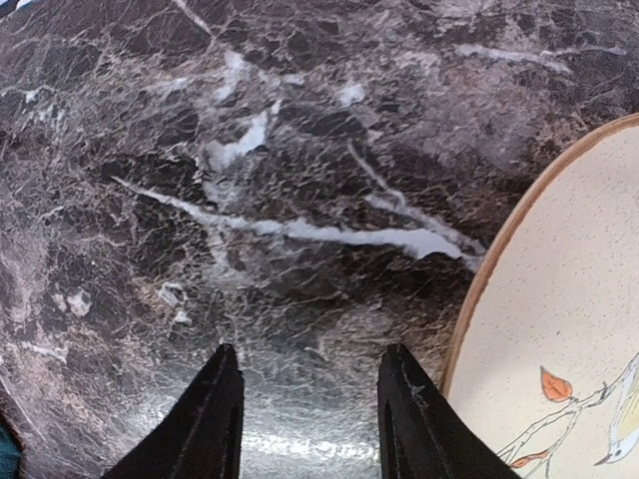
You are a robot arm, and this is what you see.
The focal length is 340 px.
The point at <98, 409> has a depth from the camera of 5 inches.
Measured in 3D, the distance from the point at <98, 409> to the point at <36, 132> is 6 inches.
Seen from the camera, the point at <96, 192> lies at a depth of 5 inches.
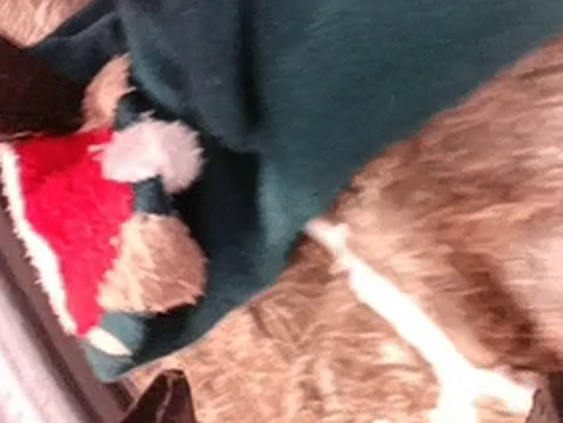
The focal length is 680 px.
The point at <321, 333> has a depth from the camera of 5 inches.
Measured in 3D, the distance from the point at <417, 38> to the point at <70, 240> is 3 inches.
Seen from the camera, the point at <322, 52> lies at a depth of 4 inches.
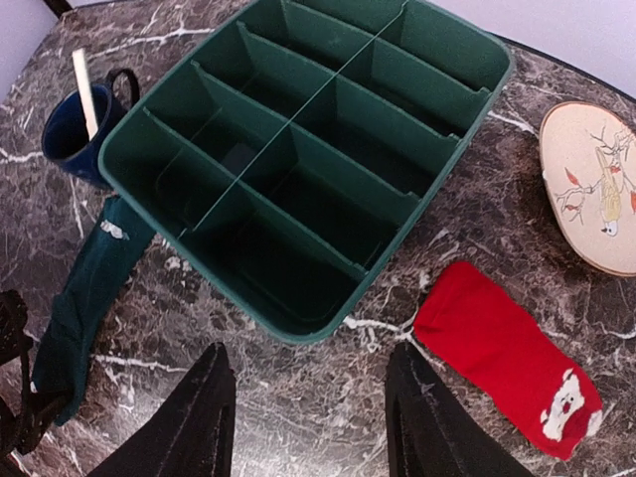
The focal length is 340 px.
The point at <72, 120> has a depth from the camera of 11 inches.
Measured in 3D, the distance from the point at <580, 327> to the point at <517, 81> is 11 inches.
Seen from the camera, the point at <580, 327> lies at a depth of 10 inches.
